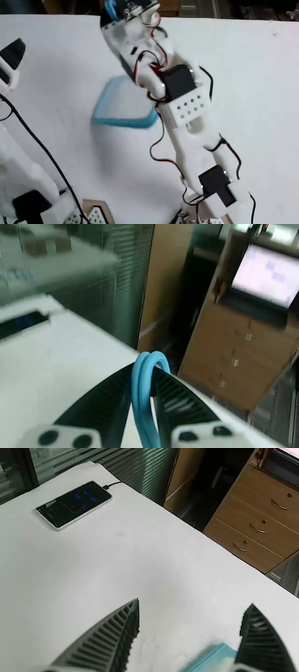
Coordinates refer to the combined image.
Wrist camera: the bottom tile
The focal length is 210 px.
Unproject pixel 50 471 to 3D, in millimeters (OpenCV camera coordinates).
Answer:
(-198, -179, 449)

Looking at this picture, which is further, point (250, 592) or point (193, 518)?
point (193, 518)

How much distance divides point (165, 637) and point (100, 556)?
18.8 cm

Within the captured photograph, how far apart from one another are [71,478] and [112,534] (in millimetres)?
155

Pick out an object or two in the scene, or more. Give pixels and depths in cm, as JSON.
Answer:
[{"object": "phone", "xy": [75, 504], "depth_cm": 43.0}]

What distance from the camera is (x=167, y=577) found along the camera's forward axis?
41.7cm

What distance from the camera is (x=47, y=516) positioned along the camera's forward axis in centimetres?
40.4

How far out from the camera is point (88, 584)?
1.234ft

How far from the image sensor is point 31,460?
1.330ft

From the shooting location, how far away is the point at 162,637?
369 millimetres

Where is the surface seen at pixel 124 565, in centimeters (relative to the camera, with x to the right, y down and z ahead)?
(-3.7, 1.6, 40.7)

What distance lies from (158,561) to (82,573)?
149 mm

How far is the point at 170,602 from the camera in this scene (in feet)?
1.305

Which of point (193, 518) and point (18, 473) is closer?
point (18, 473)

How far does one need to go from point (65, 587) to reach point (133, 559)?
0.133 metres

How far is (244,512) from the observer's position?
1.033 metres

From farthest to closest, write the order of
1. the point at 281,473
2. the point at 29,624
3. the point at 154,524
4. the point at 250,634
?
the point at 281,473
the point at 154,524
the point at 29,624
the point at 250,634

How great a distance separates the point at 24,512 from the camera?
0.398 meters
